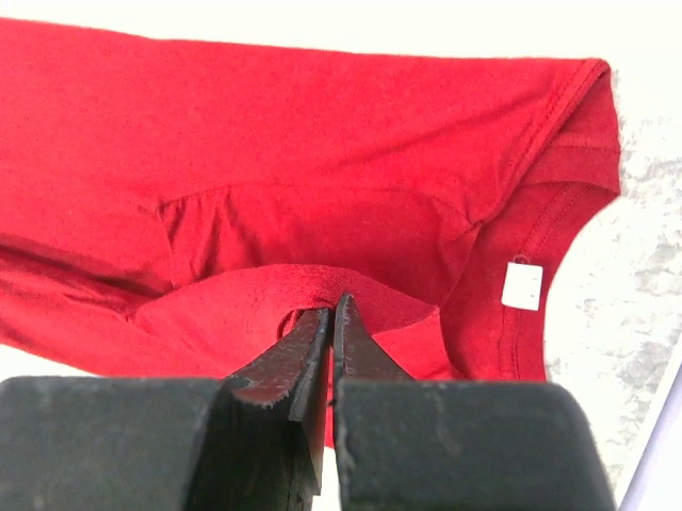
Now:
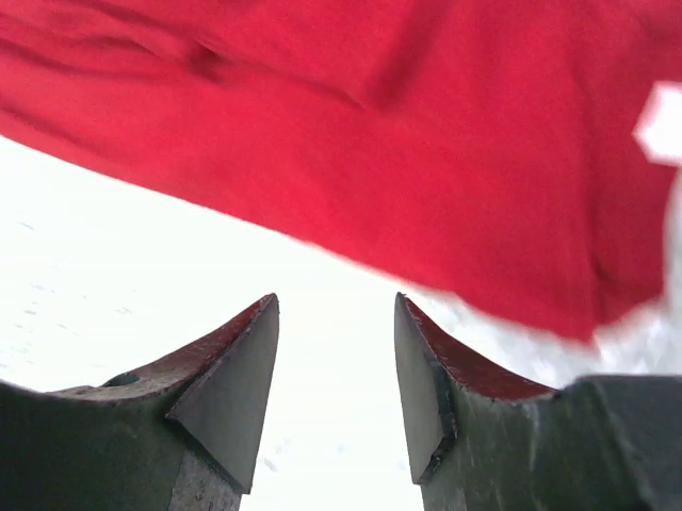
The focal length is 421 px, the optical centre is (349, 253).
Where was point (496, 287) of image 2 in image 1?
hidden
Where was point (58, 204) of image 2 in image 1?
hidden
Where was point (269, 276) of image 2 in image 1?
hidden
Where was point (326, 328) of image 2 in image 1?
hidden
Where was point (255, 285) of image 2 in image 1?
hidden
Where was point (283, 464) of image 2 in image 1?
out of view
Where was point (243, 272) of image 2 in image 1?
hidden
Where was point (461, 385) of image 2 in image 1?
on the gripper
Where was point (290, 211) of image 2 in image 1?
hidden
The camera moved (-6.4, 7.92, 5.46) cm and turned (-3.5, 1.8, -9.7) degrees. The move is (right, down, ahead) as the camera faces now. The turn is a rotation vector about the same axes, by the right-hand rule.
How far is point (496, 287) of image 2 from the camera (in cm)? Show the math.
In image 1: hidden, so can't triangulate
Estimated depth ≈ 23.8 cm
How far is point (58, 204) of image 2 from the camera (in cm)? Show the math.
In image 1: hidden, so can't triangulate
Estimated depth ≈ 29.7 cm
